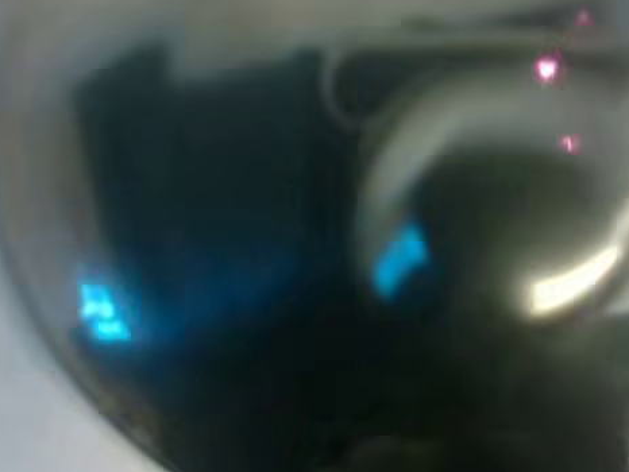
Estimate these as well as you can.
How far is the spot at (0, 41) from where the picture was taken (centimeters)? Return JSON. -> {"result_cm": 15.5}
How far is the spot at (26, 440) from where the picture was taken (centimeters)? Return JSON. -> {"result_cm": 17.5}
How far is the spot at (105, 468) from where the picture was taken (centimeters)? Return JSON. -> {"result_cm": 17.6}
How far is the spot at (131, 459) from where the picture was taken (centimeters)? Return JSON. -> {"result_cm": 17.5}
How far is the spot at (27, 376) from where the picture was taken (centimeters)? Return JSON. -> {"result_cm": 17.1}
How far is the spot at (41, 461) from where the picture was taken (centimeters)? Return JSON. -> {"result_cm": 17.6}
